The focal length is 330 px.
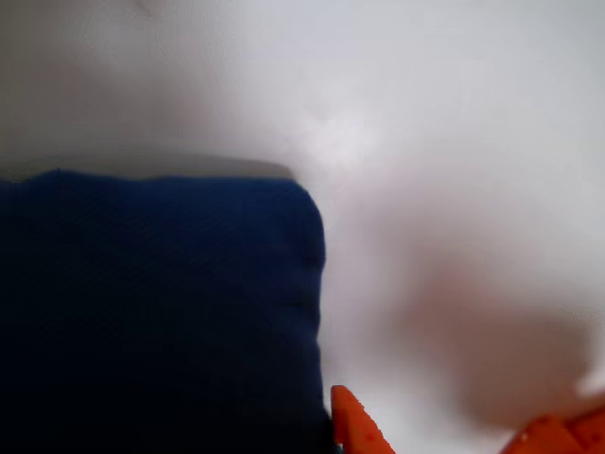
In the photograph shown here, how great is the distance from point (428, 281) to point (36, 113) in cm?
15.1

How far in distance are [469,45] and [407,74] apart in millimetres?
22

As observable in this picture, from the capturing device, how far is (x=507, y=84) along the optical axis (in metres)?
0.11

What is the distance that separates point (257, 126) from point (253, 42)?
2.3 centimetres

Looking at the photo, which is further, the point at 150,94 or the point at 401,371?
the point at 401,371

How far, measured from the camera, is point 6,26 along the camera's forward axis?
0.08m

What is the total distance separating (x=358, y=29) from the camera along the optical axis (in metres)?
0.10

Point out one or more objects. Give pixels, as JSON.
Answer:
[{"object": "bag", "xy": [151, 311]}]

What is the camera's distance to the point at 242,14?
0.09 meters

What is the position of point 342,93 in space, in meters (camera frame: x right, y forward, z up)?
(0.013, 0.103, 0.044)

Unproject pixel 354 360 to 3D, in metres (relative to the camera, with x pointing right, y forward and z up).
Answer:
(0.025, 0.153, -0.060)

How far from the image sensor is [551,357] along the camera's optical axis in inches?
6.39

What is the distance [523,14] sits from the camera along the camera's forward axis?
103mm

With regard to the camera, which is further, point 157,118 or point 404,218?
point 404,218

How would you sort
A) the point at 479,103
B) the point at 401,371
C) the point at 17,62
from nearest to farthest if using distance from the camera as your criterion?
1. the point at 17,62
2. the point at 479,103
3. the point at 401,371

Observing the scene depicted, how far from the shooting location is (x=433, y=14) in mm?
98

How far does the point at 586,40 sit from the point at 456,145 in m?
0.06

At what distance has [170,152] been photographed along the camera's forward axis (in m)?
0.10
